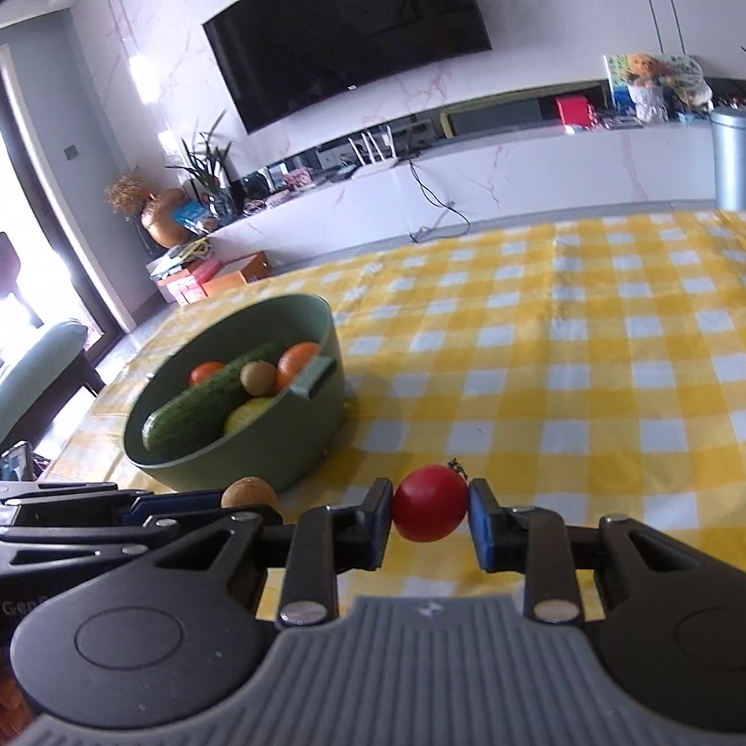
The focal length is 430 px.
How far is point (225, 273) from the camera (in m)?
1.94
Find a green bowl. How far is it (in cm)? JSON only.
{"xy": [280, 446], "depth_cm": 25.5}
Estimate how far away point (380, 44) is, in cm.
134.0
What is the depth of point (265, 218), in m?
1.86
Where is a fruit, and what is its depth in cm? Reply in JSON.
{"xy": [430, 501], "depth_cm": 13.5}
